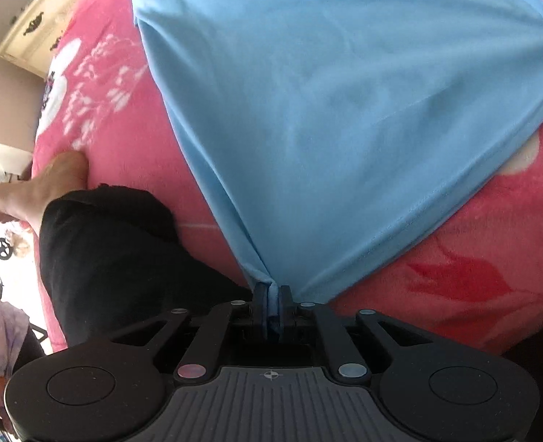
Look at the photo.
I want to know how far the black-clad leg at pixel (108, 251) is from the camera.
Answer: ~15.1 centimetres
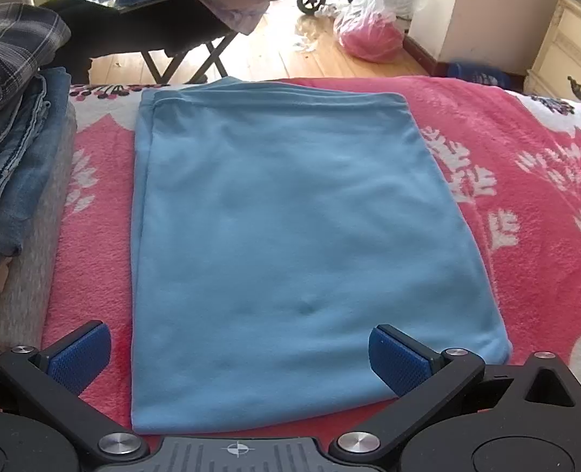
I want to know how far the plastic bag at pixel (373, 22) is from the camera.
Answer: ~139.0 centimetres
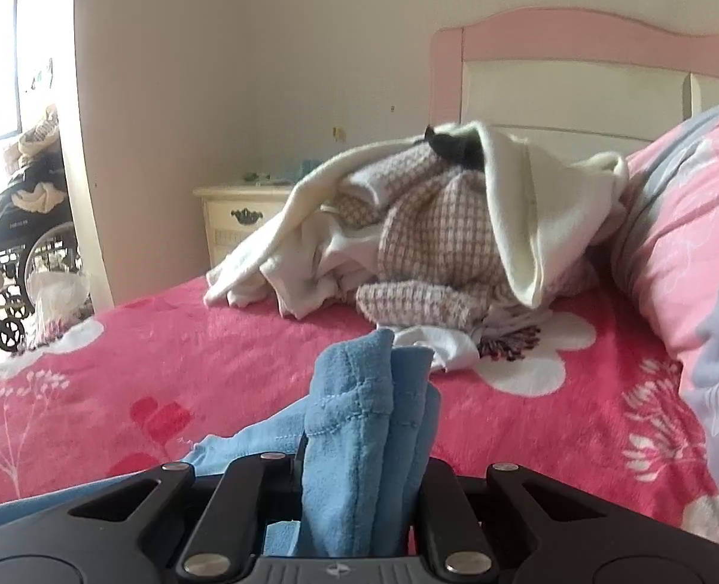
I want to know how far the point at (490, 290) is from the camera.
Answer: ~49.4 centimetres
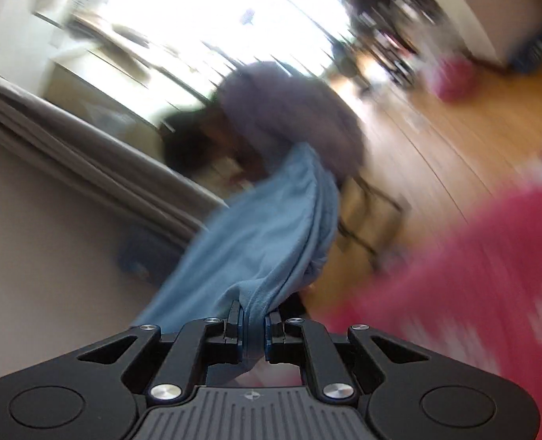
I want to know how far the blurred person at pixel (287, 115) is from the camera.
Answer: ~66.6 centimetres
